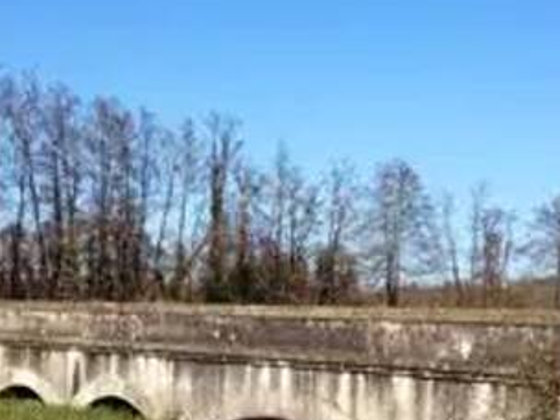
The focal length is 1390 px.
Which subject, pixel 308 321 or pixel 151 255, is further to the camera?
pixel 151 255

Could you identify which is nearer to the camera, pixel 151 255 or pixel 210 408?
pixel 210 408

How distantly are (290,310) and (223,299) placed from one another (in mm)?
27112

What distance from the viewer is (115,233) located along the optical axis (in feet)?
184

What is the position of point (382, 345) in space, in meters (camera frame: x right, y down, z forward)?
(1.60, 2.12, 21.65)

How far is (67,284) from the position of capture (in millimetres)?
55501

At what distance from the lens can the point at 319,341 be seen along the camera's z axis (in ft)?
75.8

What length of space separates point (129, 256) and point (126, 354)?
27457 millimetres

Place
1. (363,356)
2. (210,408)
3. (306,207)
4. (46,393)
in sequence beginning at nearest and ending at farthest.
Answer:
(363,356) → (210,408) → (46,393) → (306,207)

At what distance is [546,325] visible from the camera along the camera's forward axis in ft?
61.6

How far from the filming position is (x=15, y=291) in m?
56.3

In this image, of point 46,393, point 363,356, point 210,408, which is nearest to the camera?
point 363,356

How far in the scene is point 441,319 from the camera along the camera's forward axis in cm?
2072

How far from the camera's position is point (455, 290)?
54635 mm

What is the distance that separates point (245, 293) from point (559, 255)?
12.5 metres

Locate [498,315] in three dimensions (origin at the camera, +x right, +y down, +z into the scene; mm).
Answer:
(3296, 1600, 20863)

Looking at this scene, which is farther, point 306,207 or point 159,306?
point 306,207

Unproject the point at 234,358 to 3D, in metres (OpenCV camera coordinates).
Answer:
(-0.82, 2.71, 25.29)

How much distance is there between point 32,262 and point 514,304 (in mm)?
21424

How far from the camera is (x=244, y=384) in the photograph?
2504 centimetres

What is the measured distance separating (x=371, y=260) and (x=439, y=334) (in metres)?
34.3

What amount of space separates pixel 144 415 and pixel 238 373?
135 inches

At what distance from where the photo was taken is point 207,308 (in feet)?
87.7
